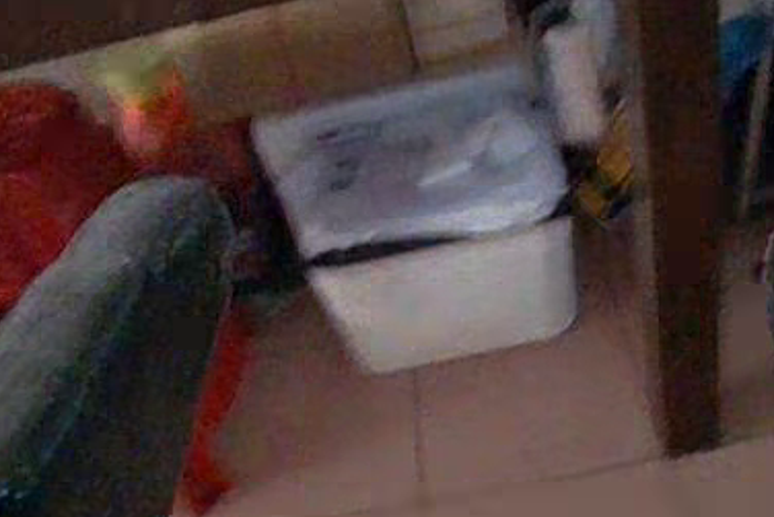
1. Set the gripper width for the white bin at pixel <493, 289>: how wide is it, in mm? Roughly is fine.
298 mm
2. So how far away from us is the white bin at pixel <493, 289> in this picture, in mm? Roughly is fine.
1003 mm
